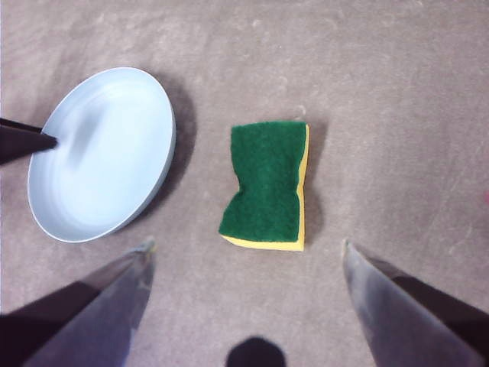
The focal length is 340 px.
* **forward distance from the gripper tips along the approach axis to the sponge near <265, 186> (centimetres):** 13.7
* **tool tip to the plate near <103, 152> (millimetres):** 322
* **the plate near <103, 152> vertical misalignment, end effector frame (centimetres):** down 4.0
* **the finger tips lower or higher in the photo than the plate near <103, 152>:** lower
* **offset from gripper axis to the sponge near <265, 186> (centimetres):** right 1.2 / down 2.9
